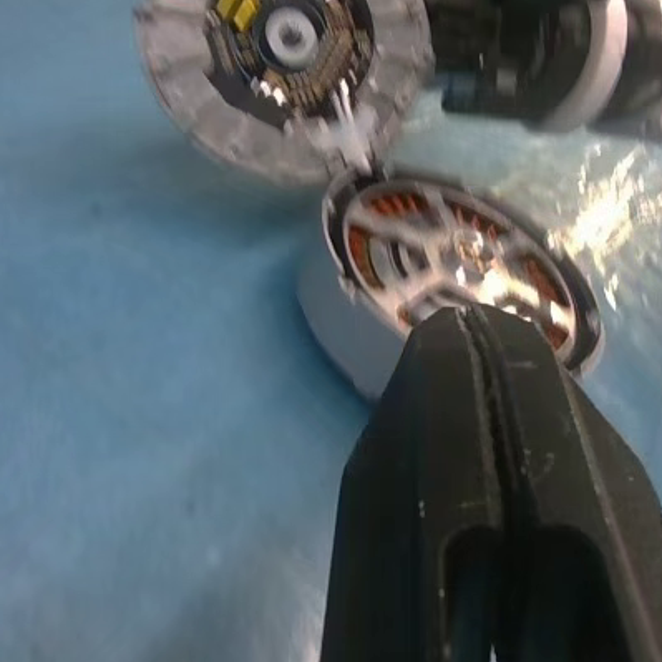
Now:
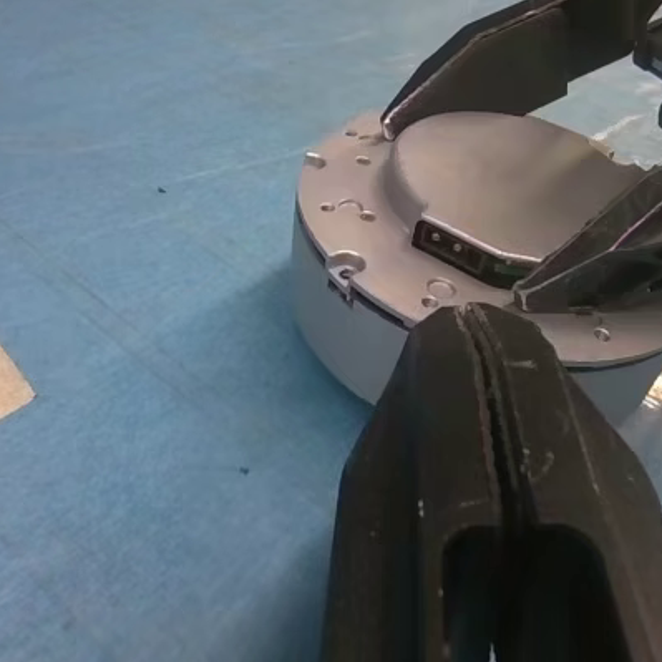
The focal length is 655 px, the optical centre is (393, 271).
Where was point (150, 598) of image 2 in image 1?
out of view
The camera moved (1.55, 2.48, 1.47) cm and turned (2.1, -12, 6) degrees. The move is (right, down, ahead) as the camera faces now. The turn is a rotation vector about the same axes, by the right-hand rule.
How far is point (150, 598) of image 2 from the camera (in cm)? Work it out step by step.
Match in image 1: out of view, so can't triangulate
Estimated depth ≈ 10.4 cm
